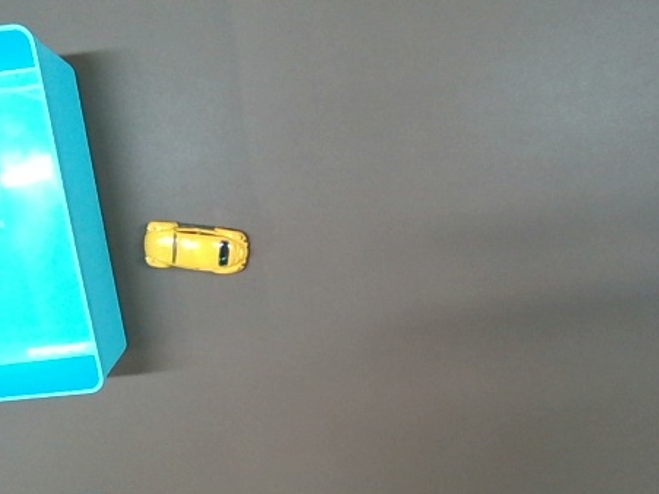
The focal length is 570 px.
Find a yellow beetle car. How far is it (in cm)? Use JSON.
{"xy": [195, 247], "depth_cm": 56.7}
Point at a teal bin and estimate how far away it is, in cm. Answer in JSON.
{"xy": [86, 211], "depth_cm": 53.7}
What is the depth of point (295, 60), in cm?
55.1
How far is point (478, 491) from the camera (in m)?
0.666
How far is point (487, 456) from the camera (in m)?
0.654
